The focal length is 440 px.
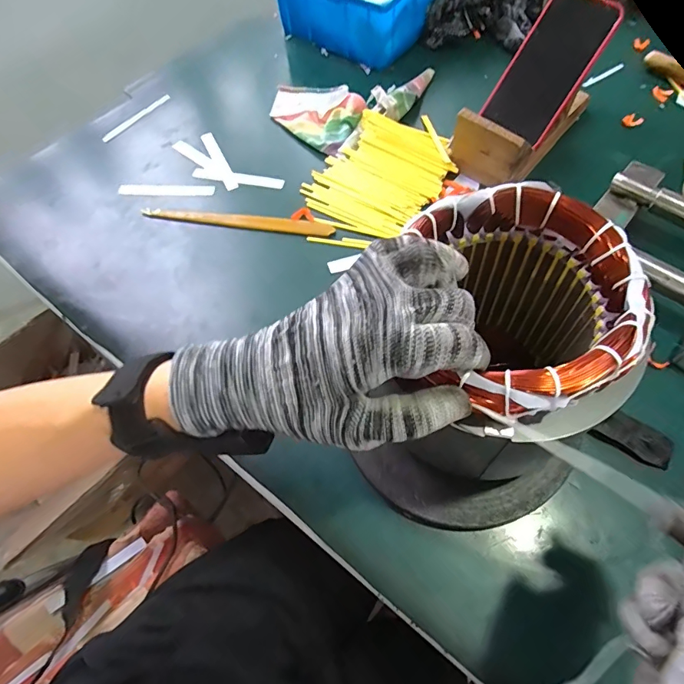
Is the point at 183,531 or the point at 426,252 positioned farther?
the point at 183,531

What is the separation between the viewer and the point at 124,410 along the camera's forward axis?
0.748 feet

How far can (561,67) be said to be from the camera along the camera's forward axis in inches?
18.65

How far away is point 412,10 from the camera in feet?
1.989

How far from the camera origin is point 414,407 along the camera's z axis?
200 millimetres

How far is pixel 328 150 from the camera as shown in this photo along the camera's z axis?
54.0 centimetres

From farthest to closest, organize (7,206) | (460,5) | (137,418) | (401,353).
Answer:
1. (460,5)
2. (7,206)
3. (137,418)
4. (401,353)

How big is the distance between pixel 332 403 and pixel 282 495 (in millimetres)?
183

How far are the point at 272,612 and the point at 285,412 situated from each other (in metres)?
0.324

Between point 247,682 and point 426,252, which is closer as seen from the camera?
point 426,252

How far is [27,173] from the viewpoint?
53.9 centimetres

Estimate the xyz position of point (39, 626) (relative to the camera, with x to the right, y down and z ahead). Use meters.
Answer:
(-0.342, 0.325, 0.512)

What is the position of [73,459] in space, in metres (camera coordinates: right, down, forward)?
(-0.151, 0.067, 0.257)

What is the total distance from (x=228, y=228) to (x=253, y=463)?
0.855 ft

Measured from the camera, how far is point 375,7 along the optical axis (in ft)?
1.864

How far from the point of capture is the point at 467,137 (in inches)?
18.43

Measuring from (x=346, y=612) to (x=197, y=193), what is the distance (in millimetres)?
497

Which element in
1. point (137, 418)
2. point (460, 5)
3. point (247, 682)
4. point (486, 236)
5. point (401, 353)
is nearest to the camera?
point (401, 353)

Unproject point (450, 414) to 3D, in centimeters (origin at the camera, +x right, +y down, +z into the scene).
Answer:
(5.1, 3.4, 19.8)

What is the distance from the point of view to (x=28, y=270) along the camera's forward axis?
1.575ft

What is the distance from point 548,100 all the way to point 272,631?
2.052ft

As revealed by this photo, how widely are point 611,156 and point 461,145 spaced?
203 millimetres
